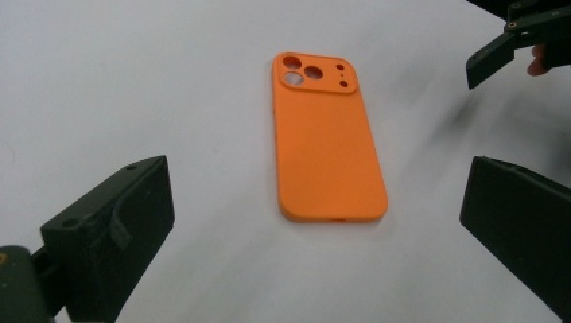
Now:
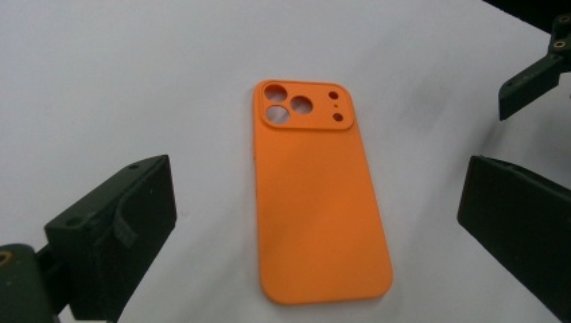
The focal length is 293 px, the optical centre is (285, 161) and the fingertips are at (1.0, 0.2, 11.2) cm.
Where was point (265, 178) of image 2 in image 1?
[285, 125]
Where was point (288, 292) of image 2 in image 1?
[303, 207]
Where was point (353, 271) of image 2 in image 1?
[356, 197]
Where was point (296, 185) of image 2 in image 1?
[310, 132]
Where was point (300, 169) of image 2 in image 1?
[312, 121]
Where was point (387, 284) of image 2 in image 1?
[383, 208]
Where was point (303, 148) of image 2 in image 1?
[315, 105]
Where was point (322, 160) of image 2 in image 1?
[331, 115]
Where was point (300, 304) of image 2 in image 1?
[312, 222]
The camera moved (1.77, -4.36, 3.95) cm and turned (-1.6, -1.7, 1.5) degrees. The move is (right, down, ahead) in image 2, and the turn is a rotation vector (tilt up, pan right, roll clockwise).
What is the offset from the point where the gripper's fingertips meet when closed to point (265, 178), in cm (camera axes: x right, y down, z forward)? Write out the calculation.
In image 1: (285, 125)
Lens distortion: small
Corrected for the turn = (285, 125) rotated by (1.6, 1.7, -1.5) degrees = (293, 117)
Shift in y = 117 - 178 = -61 px
Pixels from centre = 117 - 161 = -44 px
Depth = (focal length * move down - pixels from centre * move ahead) / shift = (293 * (-4.36) - (-44) * 3.95) / (-61) = (-1277.48 - (-173.8)) / (-61) = -1103.68 / (-61) = 18.1 cm
Right of the camera = (x - centre x) * depth / focal length = (265 - 285) * 18.1 / 293 = -1.2 cm
Down from the camera = (y - centre y) * depth / focal length = (178 - 161) * 18.1 / 293 = 1.1 cm
Offset = (right, down, depth) - fingertips = (-1.2, 1.1, 18.1) - (1.0, 0.2, 11.2) = (-2.2, 0.9, 6.9) cm
Between the fingers? no
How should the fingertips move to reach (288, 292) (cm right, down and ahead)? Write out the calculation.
In image 1: (303, 207)
Lens distortion: small
Corrected for the turn = (303, 207) rotated by (1.6, 1.7, -1.5) degrees = (313, 198)
Shift in y = 198 - 292 = -94 px
Pixels from centre = 198 - 161 = 37 px
Depth = (focal length * move down - pixels from centre * move ahead) / shift = (293 * (-4.36) - 37 * 3.95) / (-94) = (-1277.48 - 146.15) / (-94) = -1423.63 / (-94) = 15.1 cm
Right of the camera = (x - centre x) * depth / focal length = (288 - 285) * 15.1 / 293 = 0.2 cm
Down from the camera = (y - centre y) * depth / focal length = (292 - 161) * 15.1 / 293 = 6.8 cm
Offset = (right, down, depth) - fingertips = (0.2, 6.8, 15.1) - (1.0, 0.2, 11.2) = (-0.8, 6.6, 3.9) cm
Between the fingers? no
